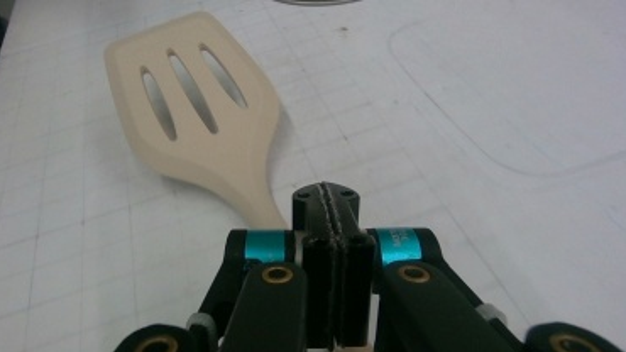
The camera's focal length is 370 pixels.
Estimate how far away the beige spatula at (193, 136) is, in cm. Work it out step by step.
True size ≈ 7.7 cm
Edges: (139, 156), (280, 105)
Apparent size = √((280 - 139)² + (156 - 105)²) = 150 px
Distance from the camera = focal length · true size / apparent size = 370 · 7.7 / 150 = 19.0 cm
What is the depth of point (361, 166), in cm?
18.2
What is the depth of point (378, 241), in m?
0.08
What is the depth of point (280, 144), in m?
0.20
